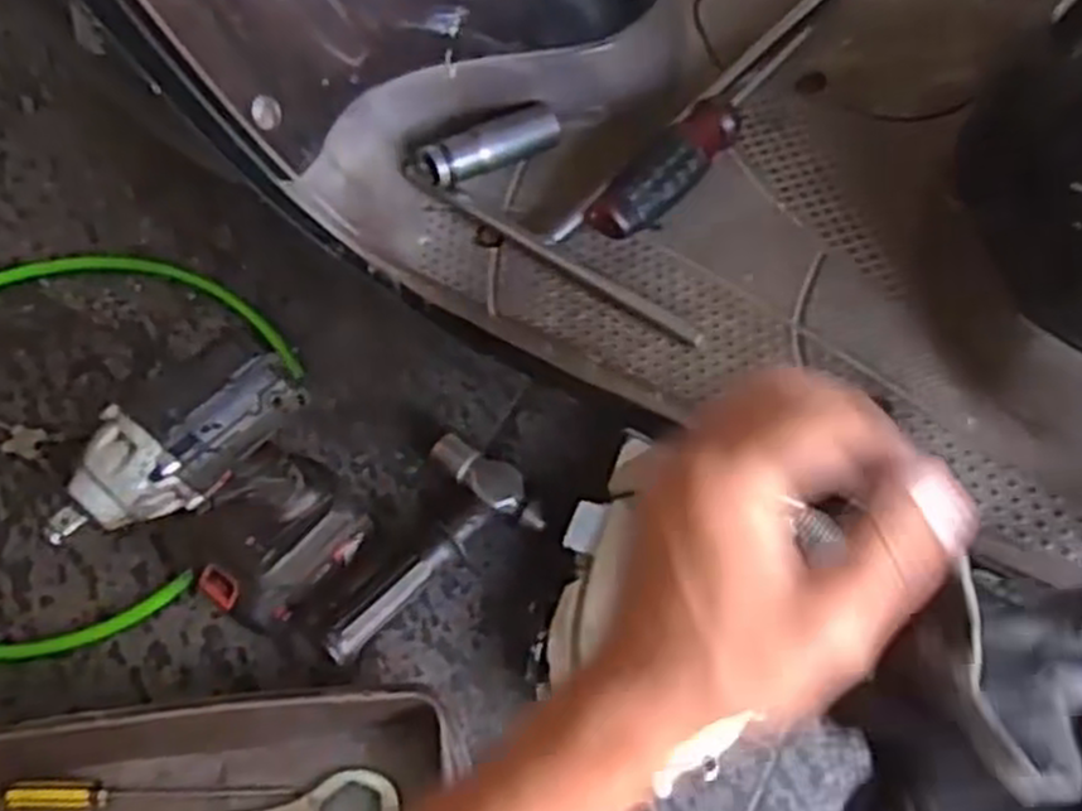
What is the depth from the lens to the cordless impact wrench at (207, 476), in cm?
60.8
